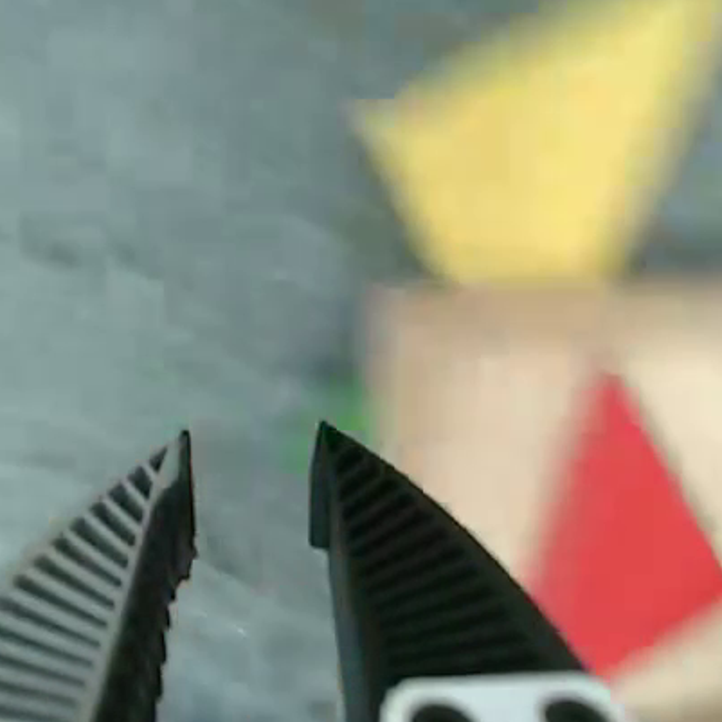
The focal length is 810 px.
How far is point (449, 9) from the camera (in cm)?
15.2
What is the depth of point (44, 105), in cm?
15.2
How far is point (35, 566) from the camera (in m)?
0.096
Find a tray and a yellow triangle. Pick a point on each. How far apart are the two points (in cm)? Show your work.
Tray: at (478, 377), depth ≈ 17.5 cm
Yellow triangle: at (550, 141), depth ≈ 15.9 cm
Offset in the image plane ≈ 4.7 cm
Depth offset = 17.5 - 15.9 = 1.6 cm
Distance = √(offset in the image plane² + depth offset²) = √(4.7² + 1.6²) = 5.0 cm
